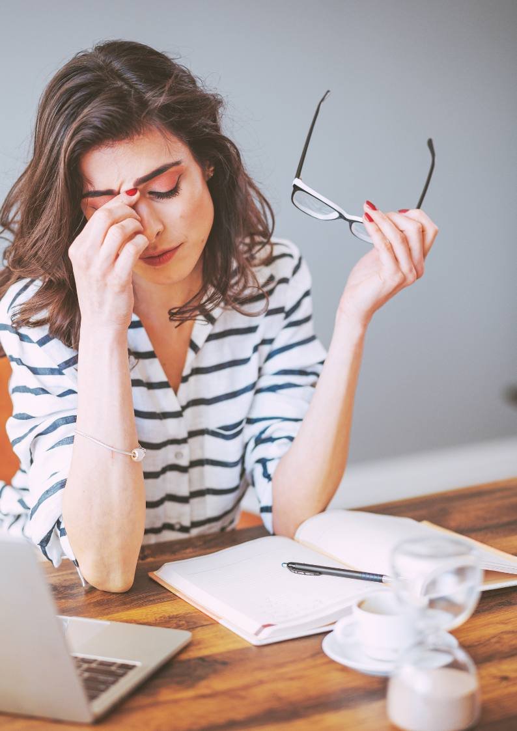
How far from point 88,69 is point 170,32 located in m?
1.49

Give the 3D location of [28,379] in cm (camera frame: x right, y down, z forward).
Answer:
(-37, 2, 125)

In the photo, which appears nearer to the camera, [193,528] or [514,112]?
[193,528]

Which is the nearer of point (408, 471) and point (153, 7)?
point (153, 7)

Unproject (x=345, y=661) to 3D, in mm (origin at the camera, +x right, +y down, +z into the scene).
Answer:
(89, 303, 800)

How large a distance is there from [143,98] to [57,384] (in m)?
0.47

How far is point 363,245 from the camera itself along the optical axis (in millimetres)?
2963

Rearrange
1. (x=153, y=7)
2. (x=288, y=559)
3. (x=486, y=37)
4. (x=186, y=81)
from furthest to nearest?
(x=486, y=37), (x=153, y=7), (x=186, y=81), (x=288, y=559)

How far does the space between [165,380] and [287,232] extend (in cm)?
156

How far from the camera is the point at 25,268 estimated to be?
1301 millimetres

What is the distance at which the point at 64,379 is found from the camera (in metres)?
1.25

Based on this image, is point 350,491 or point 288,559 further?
point 350,491

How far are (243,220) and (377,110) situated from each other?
165 centimetres

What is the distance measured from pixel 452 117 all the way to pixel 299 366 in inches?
77.6

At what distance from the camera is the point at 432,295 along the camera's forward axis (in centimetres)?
312

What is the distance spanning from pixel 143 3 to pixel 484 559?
2.15m

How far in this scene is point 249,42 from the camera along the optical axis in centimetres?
267

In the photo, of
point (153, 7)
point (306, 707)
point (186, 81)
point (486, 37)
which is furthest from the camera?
point (486, 37)

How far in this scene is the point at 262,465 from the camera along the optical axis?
4.68 ft

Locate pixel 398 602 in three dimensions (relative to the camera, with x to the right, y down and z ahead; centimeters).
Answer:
(15, 25, 82)

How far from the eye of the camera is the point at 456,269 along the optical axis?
3.15 m

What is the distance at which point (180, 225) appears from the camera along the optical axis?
49.3 inches

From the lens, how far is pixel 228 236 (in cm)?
149
